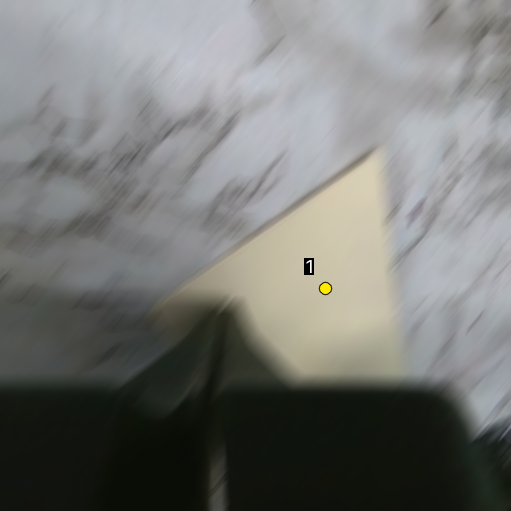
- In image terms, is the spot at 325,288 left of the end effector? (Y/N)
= N
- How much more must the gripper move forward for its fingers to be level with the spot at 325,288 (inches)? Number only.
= 1.1
